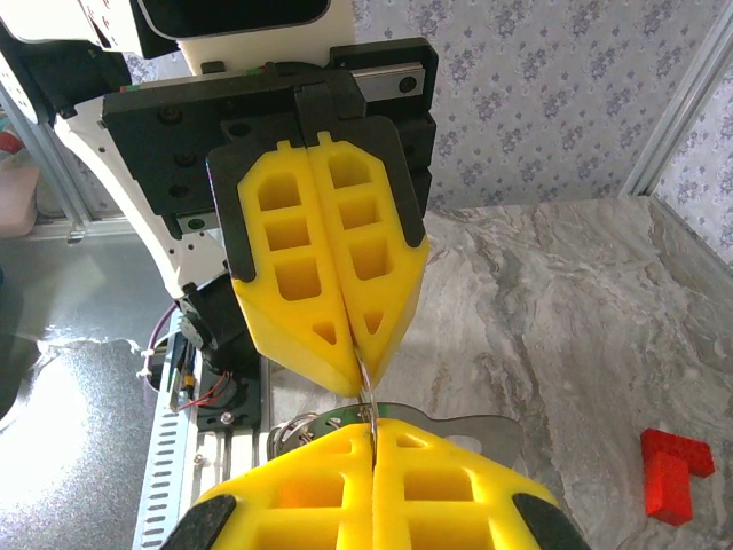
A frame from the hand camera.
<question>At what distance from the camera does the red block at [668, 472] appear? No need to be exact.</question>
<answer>Maybe 46 centimetres.</answer>
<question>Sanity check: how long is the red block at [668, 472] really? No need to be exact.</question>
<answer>I'd put the red block at [668, 472] at 6 centimetres.</answer>
